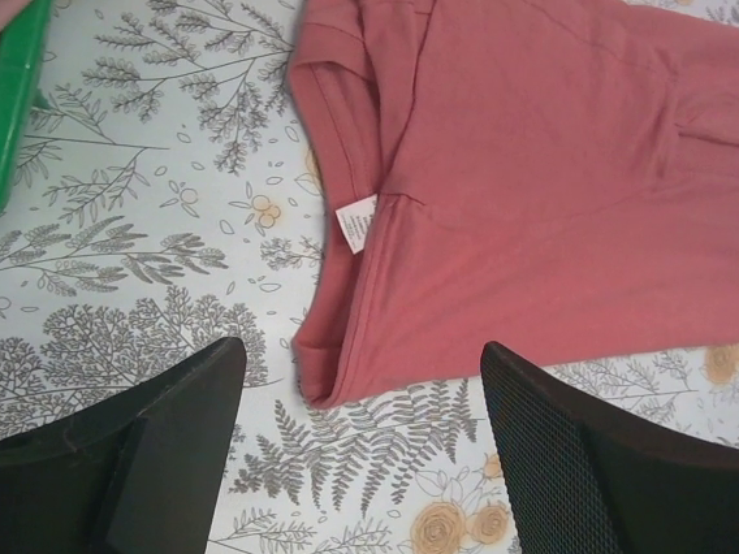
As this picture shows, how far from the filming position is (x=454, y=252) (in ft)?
1.026

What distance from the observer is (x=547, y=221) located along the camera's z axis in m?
0.342

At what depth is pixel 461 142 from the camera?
306 mm

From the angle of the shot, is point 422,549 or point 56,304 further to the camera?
point 422,549

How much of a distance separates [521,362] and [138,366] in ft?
0.654

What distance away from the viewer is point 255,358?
273mm

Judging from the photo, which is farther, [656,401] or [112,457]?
[656,401]

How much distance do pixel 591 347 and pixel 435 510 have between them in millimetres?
158

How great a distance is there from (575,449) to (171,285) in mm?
220

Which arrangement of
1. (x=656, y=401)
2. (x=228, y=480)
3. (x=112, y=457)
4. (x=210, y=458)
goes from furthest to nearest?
1. (x=656, y=401)
2. (x=228, y=480)
3. (x=210, y=458)
4. (x=112, y=457)

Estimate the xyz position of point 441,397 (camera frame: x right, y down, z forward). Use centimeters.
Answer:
(4.5, 7.6, 31.9)

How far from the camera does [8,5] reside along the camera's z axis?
17.3 cm

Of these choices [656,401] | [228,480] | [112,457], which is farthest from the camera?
[656,401]

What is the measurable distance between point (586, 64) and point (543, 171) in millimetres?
86

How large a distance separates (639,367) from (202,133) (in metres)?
0.349

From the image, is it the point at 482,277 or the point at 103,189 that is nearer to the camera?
the point at 103,189

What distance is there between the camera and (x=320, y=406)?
0.888 feet

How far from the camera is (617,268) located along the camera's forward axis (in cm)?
37.6

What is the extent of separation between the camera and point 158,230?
0.253 meters

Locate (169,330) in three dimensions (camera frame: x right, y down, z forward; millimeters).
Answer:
(-101, 27, 256)

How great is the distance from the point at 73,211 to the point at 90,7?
0.318 feet

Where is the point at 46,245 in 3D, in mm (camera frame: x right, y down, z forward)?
(-151, -15, 234)

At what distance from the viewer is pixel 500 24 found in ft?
1.041
